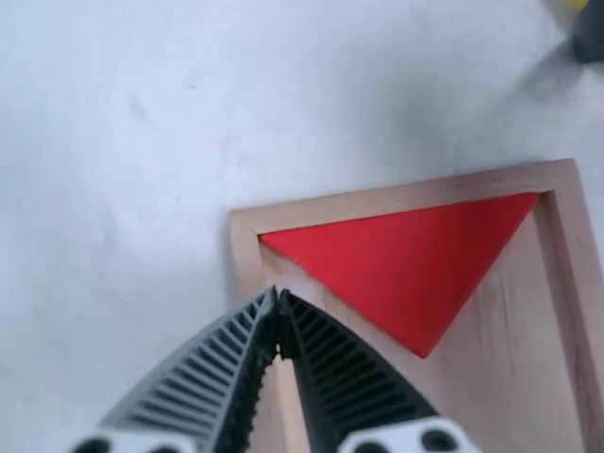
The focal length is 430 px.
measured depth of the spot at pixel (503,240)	145 mm
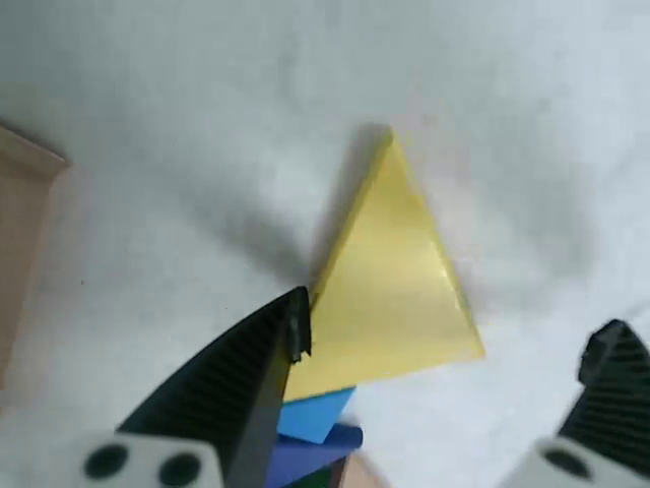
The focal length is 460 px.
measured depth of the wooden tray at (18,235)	118 mm
